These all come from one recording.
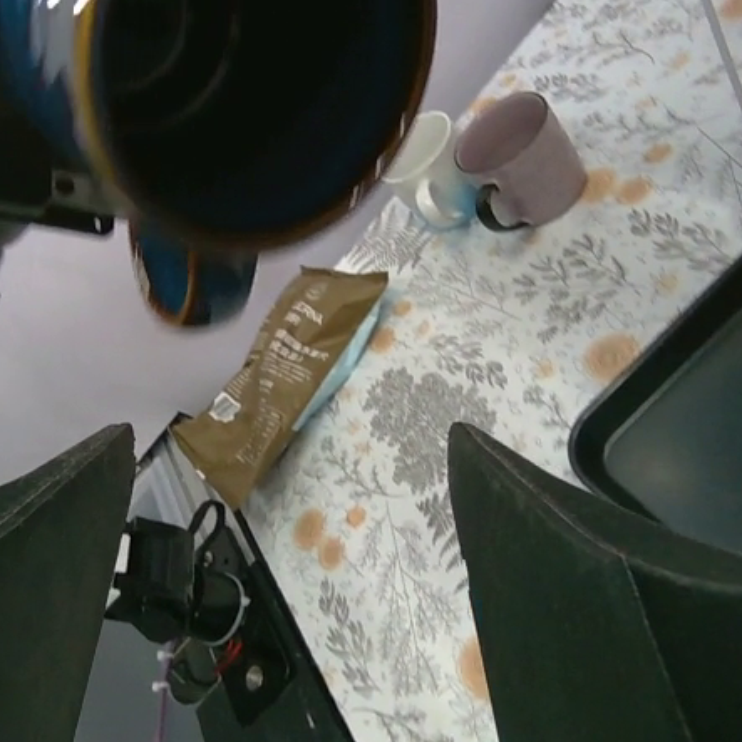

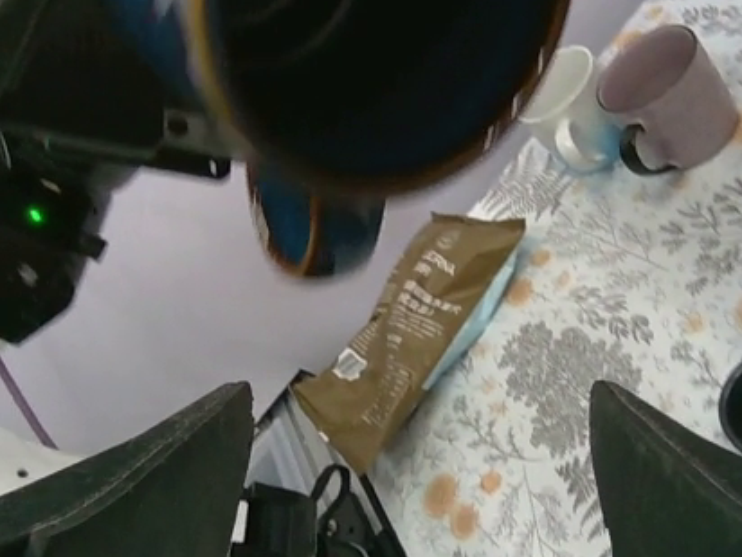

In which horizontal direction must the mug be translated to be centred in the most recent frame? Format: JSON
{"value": "left"}
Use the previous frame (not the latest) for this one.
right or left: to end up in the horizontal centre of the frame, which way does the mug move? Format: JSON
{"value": "left"}
